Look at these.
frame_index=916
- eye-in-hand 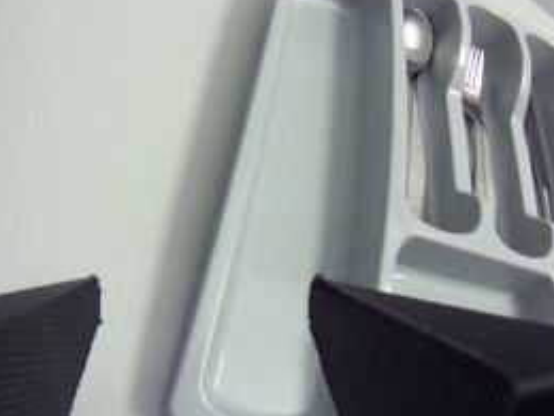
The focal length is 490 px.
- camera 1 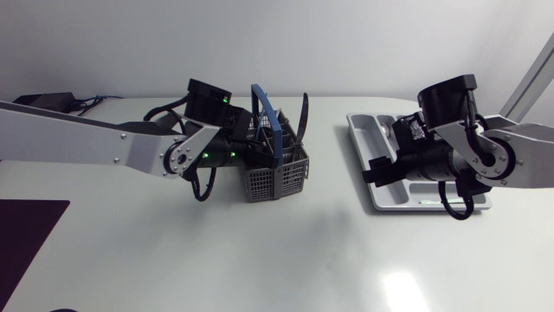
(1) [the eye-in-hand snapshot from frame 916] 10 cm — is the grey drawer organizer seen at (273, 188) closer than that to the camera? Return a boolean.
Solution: false
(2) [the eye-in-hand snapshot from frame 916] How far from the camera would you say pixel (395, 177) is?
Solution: 26.1 cm
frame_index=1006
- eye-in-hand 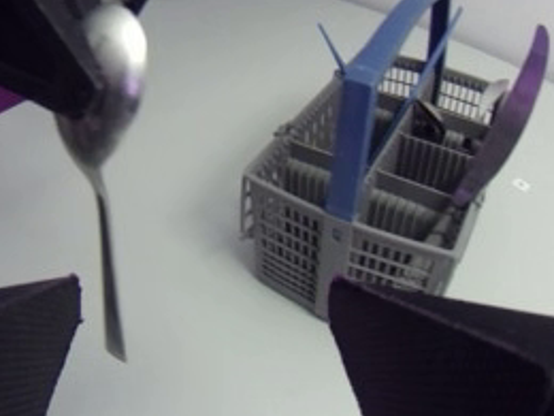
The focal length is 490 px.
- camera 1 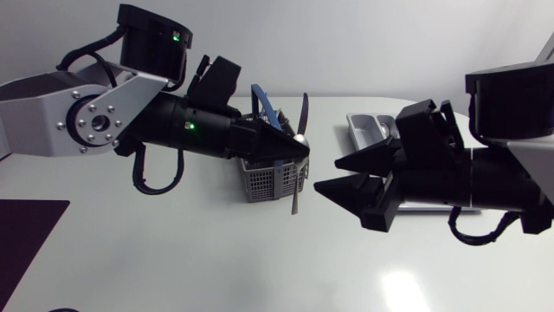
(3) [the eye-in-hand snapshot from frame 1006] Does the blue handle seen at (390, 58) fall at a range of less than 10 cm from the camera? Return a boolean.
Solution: false
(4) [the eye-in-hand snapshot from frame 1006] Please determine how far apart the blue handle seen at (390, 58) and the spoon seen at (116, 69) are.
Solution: 17.7 cm
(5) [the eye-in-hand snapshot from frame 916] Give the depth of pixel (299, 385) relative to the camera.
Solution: 24.3 cm
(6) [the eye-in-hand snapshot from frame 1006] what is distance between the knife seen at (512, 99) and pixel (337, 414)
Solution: 23.4 cm
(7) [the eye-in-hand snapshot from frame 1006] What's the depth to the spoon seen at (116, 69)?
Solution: 10.5 cm
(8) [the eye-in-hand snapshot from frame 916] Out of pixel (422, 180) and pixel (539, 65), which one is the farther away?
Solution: pixel (539, 65)
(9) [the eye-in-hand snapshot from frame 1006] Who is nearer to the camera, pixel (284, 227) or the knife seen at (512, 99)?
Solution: the knife seen at (512, 99)
